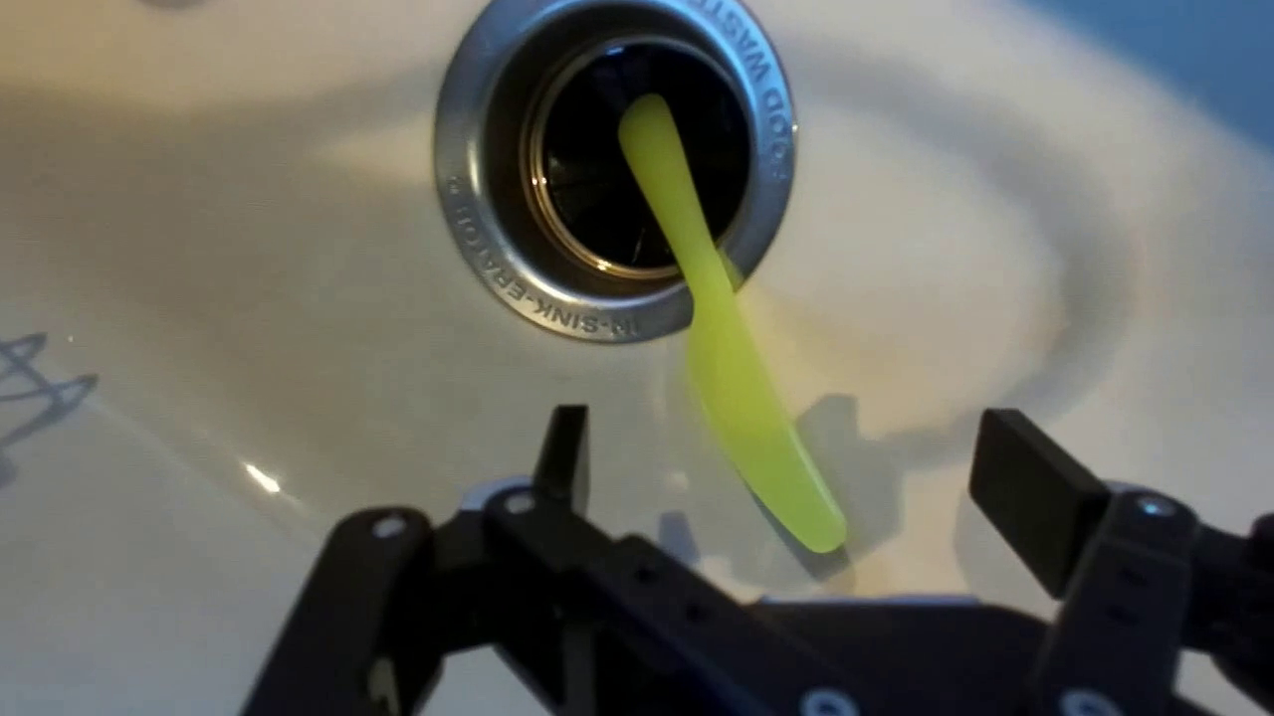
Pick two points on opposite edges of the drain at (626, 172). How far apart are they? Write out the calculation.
Real size ~ 11.3 cm
Edges: (434, 172), (793, 172)
Size in the image = 793 - 434 = 359 px
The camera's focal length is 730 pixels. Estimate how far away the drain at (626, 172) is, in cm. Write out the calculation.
Distance = focal length * real size / size in the image = 730 * 11.3 / 359 = 23.0 cm
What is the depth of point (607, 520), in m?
0.244
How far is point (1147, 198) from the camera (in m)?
0.185
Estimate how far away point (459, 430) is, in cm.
25.0
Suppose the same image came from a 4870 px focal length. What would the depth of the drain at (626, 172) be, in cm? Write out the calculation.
Distance = focal length * real size / size in the image = 4870 * 11.3 / 359 = 153.3 cm
